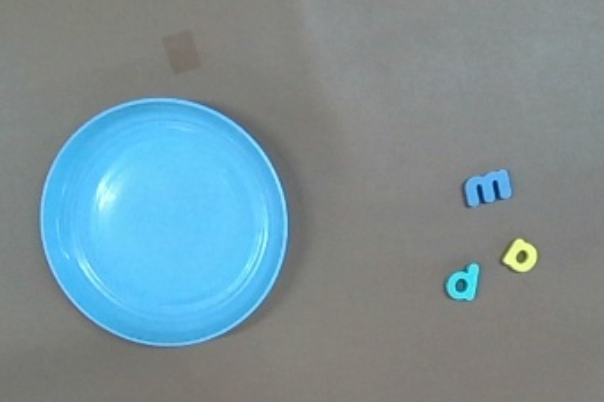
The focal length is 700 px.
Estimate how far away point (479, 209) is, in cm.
57.9
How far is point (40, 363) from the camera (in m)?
0.594
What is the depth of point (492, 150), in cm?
57.0
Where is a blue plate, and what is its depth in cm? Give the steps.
Position in the image: (163, 199)
Opposite edges: (164, 99), (164, 345)
Span in the image = 345 - 99 = 246 px
Actual span ≈ 19.8 cm
Distance = focal length · actual span / span in the image = 700 · 19.8 / 246 = 56.3 cm
